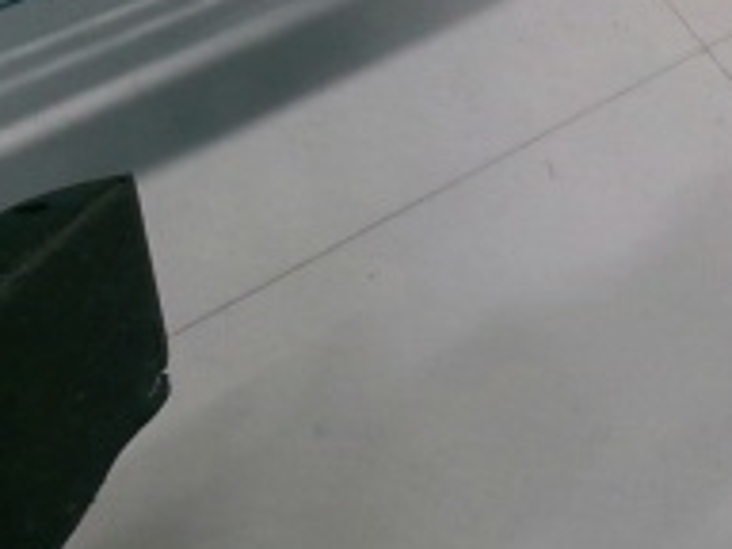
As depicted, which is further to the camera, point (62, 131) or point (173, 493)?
point (62, 131)

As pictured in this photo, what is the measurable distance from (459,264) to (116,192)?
0.210 ft

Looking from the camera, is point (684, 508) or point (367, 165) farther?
point (367, 165)

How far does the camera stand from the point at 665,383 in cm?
12.4

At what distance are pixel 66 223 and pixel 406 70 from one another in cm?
8.4

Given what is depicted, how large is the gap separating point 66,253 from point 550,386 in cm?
7.5

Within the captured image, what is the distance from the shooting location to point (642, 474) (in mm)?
118

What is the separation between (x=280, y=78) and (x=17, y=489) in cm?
9.1

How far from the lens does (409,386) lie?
12.4cm

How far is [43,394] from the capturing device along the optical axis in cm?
7.3

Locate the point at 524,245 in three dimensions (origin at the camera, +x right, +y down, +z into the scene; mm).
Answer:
(26, -5, 133)

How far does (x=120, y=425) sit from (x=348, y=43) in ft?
0.287

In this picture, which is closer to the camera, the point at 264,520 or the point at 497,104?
the point at 264,520

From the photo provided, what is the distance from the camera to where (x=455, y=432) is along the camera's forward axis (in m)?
0.122

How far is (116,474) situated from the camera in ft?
0.396

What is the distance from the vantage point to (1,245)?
73mm

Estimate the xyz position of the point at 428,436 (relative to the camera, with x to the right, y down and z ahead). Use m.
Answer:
(0.010, 0.024, 0.122)

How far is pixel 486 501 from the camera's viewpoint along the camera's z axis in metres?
0.118

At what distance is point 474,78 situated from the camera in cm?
14.5

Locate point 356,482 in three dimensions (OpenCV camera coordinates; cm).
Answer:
(-0.1, 3.0, 11.9)

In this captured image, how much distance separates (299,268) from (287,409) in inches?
0.88
